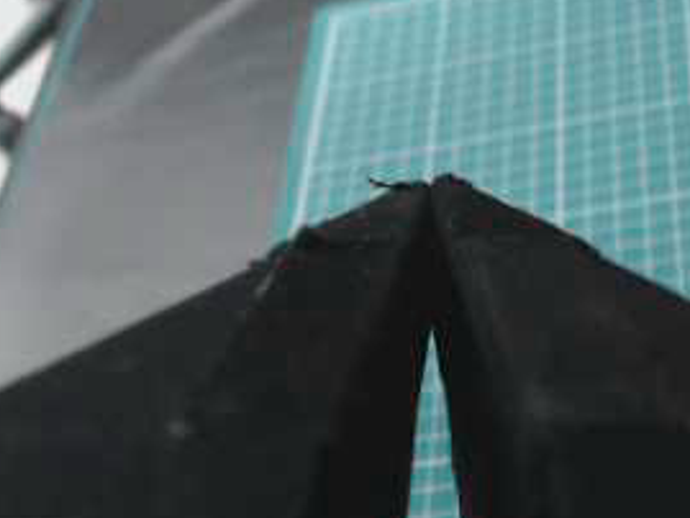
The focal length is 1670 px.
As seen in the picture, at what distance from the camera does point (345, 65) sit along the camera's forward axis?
0.646 metres

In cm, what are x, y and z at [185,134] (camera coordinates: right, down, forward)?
(-6.2, -4.8, 65.0)

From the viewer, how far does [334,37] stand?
662mm

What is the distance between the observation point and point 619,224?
540 mm

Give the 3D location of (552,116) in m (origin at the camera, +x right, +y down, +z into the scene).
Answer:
(0.074, -0.050, 0.587)

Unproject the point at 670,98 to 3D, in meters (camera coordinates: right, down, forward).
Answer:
(0.113, -0.056, 0.574)

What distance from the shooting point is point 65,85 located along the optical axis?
698 millimetres

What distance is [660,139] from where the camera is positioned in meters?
0.561

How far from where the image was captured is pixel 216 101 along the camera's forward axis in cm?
65.8

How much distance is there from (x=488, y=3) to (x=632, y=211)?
0.138 metres

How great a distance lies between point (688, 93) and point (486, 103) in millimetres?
74

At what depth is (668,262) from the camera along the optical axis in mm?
522

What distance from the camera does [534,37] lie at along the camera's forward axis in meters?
0.622

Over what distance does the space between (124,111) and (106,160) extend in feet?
0.095

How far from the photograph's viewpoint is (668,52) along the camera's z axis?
1.938 feet
